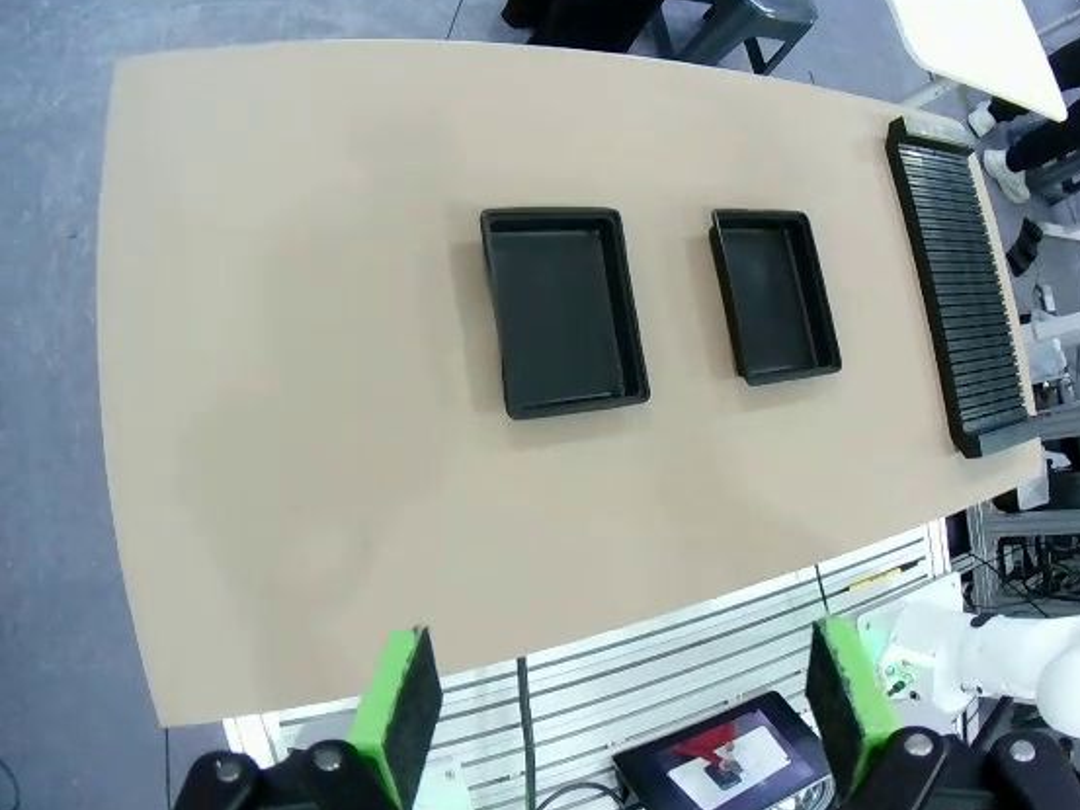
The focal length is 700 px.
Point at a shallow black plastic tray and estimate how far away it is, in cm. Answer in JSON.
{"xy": [569, 332], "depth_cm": 65.1}
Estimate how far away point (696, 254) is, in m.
0.729
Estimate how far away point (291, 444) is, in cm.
53.1
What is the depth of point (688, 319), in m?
0.717
